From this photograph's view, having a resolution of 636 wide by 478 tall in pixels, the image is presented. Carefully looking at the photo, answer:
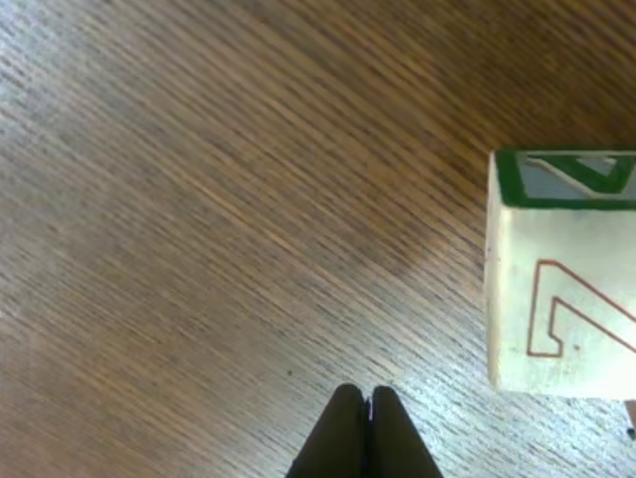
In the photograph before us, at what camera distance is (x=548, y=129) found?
0.299ft

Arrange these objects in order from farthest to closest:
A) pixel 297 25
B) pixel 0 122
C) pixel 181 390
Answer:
1. pixel 181 390
2. pixel 0 122
3. pixel 297 25

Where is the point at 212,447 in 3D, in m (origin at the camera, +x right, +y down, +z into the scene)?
(-0.027, 0.054, 0.145)

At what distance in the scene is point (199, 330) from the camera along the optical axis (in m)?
0.13

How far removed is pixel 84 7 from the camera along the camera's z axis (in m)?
0.10

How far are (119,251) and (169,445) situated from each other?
57mm

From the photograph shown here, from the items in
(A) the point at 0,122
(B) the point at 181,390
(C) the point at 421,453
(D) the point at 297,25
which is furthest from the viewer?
(B) the point at 181,390

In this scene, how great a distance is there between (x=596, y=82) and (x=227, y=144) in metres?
0.07

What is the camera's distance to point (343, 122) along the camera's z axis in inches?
3.93

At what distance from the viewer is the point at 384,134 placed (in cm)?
9.9

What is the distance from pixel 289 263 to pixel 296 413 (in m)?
0.04

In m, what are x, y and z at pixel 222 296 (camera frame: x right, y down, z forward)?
(-0.021, 0.013, 0.123)

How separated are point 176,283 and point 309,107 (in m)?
0.05

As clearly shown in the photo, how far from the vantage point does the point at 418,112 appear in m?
0.10

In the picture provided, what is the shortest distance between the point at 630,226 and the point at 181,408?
115 millimetres

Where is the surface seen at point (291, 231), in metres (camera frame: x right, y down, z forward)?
(-0.005, -0.002, 0.112)

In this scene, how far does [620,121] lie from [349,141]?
0.05 m

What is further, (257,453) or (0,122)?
(257,453)

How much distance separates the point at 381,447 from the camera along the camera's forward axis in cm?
7.1

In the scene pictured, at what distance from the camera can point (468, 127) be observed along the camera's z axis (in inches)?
3.72

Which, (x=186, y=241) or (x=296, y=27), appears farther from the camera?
(x=186, y=241)

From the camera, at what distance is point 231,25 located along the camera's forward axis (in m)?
0.10

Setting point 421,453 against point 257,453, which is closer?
point 421,453
